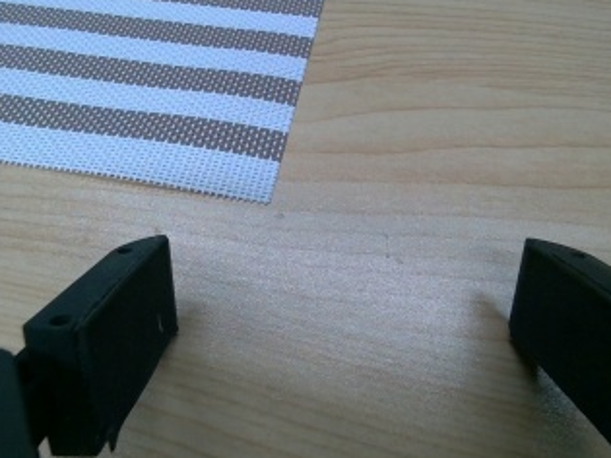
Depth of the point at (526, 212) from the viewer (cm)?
The depth is 11.9 centimeters.
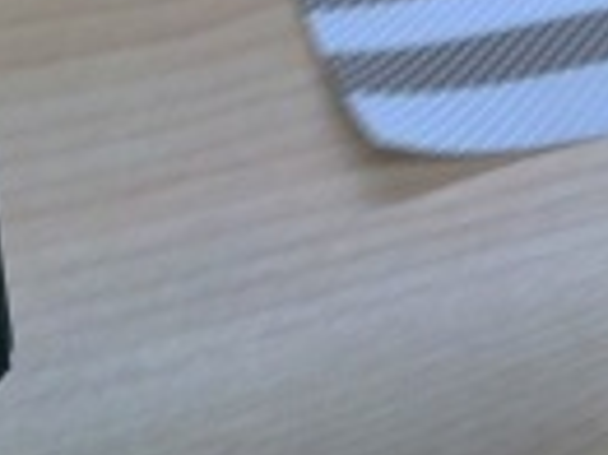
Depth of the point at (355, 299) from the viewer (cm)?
The depth is 15.1 centimeters.
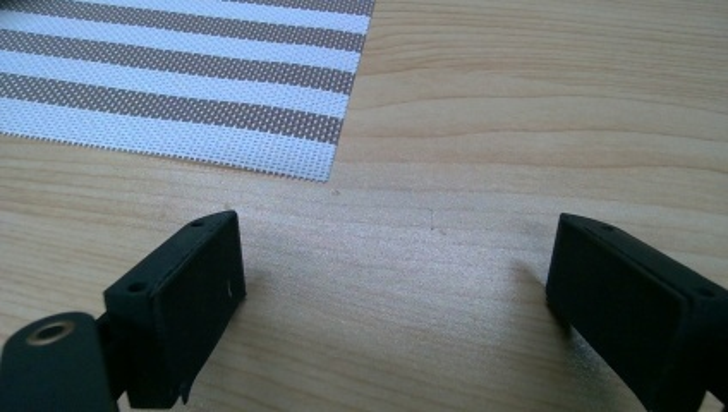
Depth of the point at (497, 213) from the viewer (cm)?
The depth is 11.4 centimeters.
